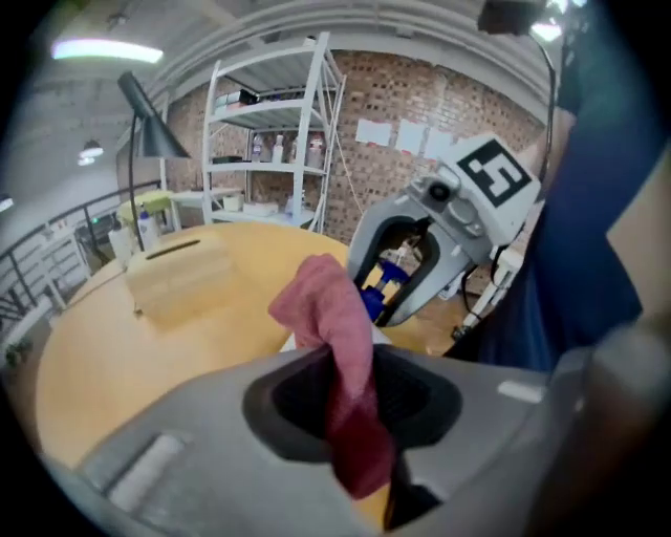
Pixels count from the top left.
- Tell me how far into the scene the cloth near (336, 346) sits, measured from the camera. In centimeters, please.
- Roughly 8.9 centimeters.
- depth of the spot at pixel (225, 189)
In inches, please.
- Roughly 55.9 inches.
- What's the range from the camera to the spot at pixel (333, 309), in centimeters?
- Roughly 9.6 centimeters.
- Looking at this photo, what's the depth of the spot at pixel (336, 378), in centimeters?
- Roughly 8.8 centimeters.
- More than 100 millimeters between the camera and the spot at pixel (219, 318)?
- Yes.
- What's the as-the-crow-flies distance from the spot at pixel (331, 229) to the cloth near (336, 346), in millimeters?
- Roughly 1520 millimeters.
